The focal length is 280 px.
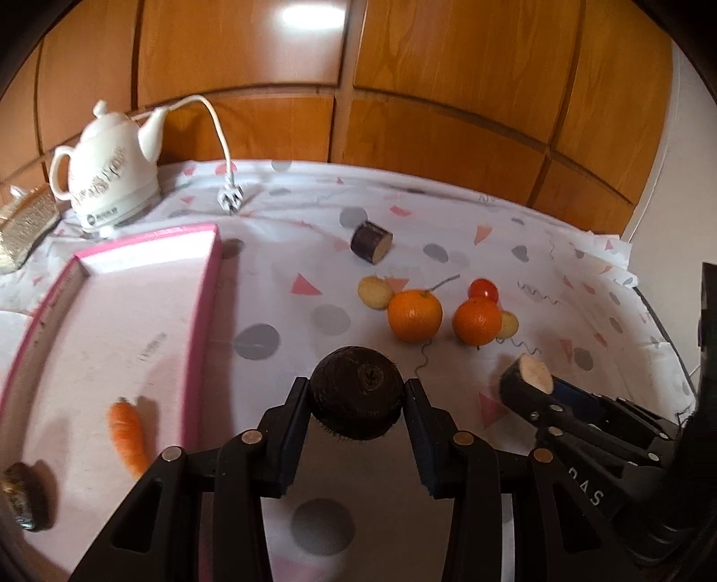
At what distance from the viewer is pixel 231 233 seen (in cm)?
24.8

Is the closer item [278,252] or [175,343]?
[175,343]

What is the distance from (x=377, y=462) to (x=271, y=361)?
87 mm

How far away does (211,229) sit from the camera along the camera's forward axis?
21.1 cm

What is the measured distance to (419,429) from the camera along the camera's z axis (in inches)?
3.33

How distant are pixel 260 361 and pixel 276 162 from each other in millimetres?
321

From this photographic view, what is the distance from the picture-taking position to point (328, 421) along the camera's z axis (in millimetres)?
102

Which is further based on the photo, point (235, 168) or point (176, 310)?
point (235, 168)

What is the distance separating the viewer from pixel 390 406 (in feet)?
0.341

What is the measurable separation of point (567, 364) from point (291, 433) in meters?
0.255

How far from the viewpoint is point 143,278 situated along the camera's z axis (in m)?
0.194

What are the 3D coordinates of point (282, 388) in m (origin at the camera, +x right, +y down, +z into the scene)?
(-0.043, 0.045, 0.152)

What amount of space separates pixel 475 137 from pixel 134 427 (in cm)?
53.2

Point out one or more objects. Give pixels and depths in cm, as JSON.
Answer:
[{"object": "dark round root", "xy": [357, 392], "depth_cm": 10.5}, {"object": "pink tray", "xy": [204, 314], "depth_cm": 16.4}]

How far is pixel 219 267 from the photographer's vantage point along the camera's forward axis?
21.8cm

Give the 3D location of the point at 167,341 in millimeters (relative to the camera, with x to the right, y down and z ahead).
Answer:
(-130, 21, 157)

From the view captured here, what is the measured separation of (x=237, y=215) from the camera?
0.287 meters
